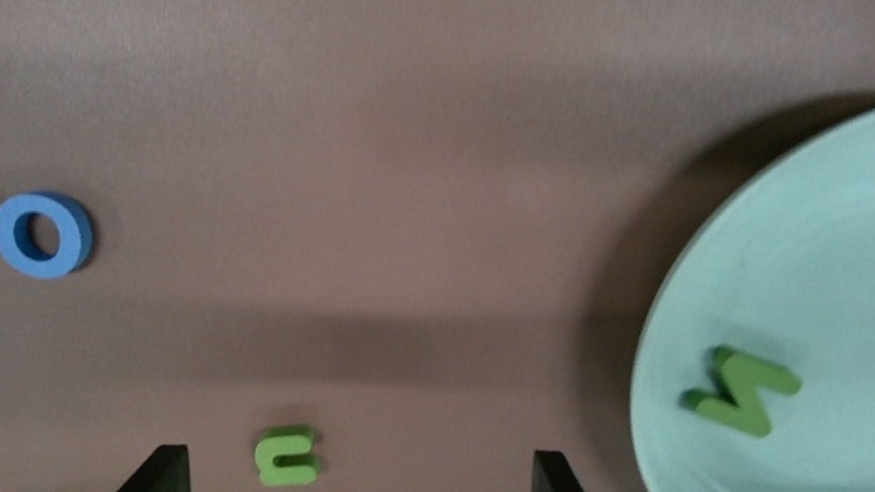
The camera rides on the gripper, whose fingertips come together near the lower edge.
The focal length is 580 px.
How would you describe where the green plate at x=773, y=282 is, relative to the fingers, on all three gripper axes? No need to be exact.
Right by 15 cm, up by 5 cm, forward by 6 cm.
